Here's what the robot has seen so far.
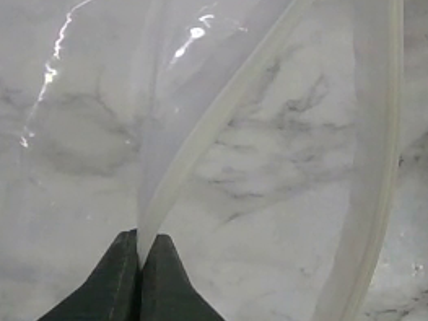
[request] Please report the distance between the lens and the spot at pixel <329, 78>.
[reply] The distance from the camera to the spot at pixel <329, 78> is 0.338m.
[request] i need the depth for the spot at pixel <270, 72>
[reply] Relative to the camera, the spot at pixel <270, 72> sits at a depth of 0.336m.
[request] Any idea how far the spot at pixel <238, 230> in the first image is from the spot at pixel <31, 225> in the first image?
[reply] Straight-line distance, the spot at pixel <238, 230> in the first image to the spot at pixel <31, 225> in the first image: 0.110m.
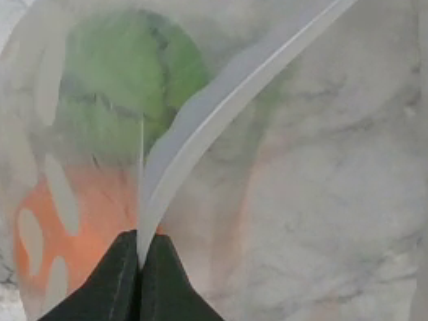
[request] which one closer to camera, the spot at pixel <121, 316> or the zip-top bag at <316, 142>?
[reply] Between the spot at pixel <121, 316> and the zip-top bag at <316, 142>, the lens is nearest to the spot at pixel <121, 316>.
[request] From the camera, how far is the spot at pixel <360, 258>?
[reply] The camera sees the spot at pixel <360, 258> at a depth of 0.394m.
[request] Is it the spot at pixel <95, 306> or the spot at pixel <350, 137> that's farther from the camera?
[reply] Of the spot at pixel <95, 306> and the spot at pixel <350, 137>, the one farther from the camera is the spot at pixel <350, 137>.
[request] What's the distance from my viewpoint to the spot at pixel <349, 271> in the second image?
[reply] Seen from the camera, the spot at pixel <349, 271> in the second image lies at a depth of 0.395m.
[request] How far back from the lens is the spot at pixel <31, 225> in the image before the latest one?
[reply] Measured from the camera, the spot at pixel <31, 225> in the image before the latest one is 0.335m away.
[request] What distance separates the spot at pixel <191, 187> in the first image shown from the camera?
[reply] Looking through the camera, the spot at pixel <191, 187> in the first image shown is about 0.340m away.
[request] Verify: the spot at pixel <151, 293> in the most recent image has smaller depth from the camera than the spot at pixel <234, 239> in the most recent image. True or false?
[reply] True.
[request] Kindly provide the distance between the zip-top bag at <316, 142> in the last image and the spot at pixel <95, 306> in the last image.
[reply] Between the zip-top bag at <316, 142> in the last image and the spot at pixel <95, 306> in the last image, the distance is 0.303m.
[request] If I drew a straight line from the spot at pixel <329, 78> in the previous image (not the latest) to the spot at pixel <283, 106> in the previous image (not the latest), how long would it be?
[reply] Measured point to point, the spot at pixel <329, 78> in the previous image (not the latest) and the spot at pixel <283, 106> in the previous image (not the latest) are 0.028m apart.
